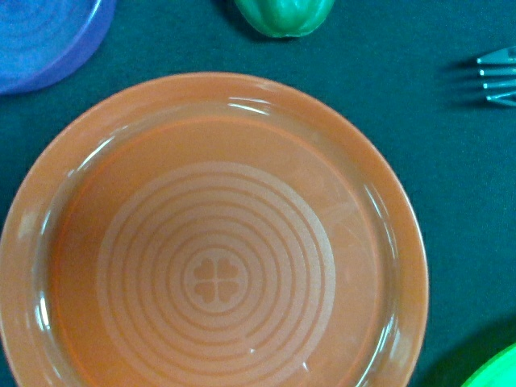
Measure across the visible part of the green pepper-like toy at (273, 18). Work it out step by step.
True size ≈ 3.5 cm
Edge pixels: (246, 18), (325, 18)
Apparent size = 325 − 246 = 79 px
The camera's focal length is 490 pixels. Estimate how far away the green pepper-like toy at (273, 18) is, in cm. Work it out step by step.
Depth = focal length × true size / apparent size = 490 × 3.5 / 79 = 21.7 cm
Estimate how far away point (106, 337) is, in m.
0.228
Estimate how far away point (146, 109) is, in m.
0.222
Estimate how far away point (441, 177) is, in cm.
23.0
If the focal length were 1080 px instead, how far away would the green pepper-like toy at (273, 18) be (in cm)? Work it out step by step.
Depth = focal length × true size / apparent size = 1080 × 3.5 / 79 = 47.8 cm
